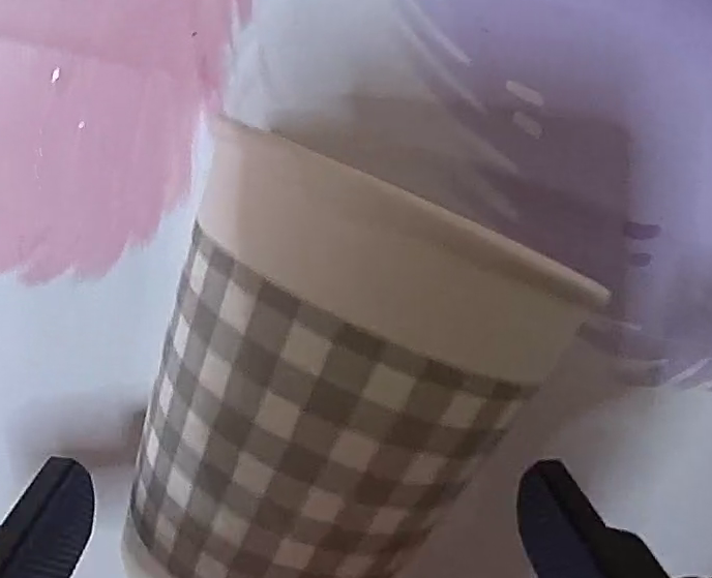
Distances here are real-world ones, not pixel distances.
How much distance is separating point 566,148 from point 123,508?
0.144 meters

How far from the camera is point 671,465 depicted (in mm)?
213

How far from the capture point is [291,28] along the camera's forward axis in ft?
0.416

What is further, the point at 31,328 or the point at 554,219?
the point at 554,219

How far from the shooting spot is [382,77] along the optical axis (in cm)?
13.7

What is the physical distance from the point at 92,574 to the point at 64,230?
8.6 centimetres

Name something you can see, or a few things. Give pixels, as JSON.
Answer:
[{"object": "grey-checked paper cup", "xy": [325, 428]}]

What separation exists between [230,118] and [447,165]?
53mm

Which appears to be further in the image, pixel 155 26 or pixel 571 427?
pixel 571 427

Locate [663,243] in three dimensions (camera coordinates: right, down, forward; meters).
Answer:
(0.097, -0.014, 0.183)

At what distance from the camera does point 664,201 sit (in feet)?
0.589

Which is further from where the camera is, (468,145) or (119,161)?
(468,145)

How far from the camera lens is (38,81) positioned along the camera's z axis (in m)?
0.110

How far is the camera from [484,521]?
181 mm

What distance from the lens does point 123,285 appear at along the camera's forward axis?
0.413 feet

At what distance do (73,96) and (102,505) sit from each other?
9.2cm

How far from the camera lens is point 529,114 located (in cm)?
15.4

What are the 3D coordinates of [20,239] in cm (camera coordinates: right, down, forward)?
(-6.7, -1.0, 11.5)
